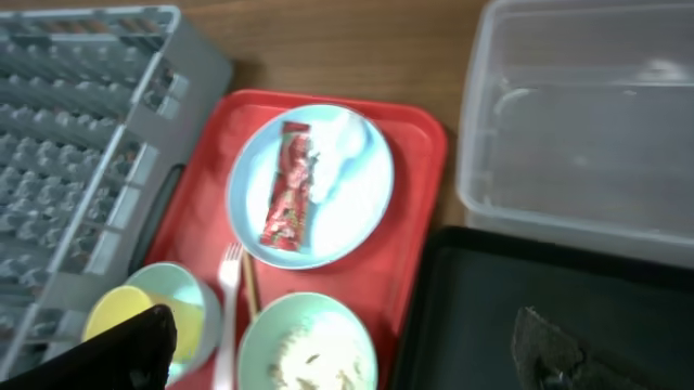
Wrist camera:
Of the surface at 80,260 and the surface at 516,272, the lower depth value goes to the surface at 516,272.
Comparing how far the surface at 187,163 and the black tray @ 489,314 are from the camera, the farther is the surface at 187,163.
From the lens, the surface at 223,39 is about 21 inches away.
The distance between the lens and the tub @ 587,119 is 13 inches.
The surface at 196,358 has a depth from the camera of 13 inches.
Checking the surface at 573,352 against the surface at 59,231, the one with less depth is the surface at 573,352.
